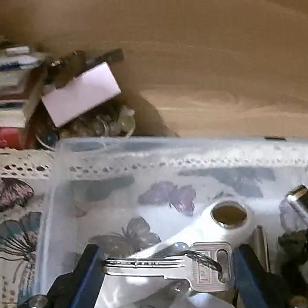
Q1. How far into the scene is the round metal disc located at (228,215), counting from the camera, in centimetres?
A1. Maybe 20.3 cm.

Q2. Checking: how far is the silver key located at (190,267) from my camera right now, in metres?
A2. Roughly 0.118 m from the viewpoint.

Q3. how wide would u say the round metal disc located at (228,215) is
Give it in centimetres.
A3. Looks like 2.5 cm.

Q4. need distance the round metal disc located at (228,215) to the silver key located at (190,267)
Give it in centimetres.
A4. About 9.3 cm.

